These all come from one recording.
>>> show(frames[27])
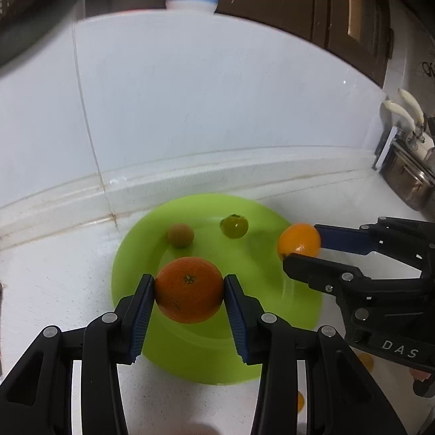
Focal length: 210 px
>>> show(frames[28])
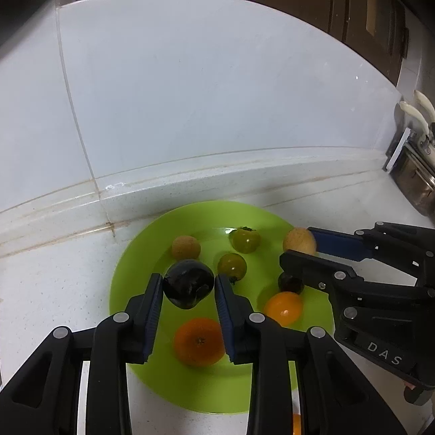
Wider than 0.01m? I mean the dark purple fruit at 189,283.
yes
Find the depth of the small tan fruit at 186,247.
Roughly 0.194m from the viewpoint.
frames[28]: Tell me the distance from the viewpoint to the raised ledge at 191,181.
0.232m, roughly.
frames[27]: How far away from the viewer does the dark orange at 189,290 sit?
The depth is 0.096m.
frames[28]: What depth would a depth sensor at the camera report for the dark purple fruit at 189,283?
It's 0.107m away.
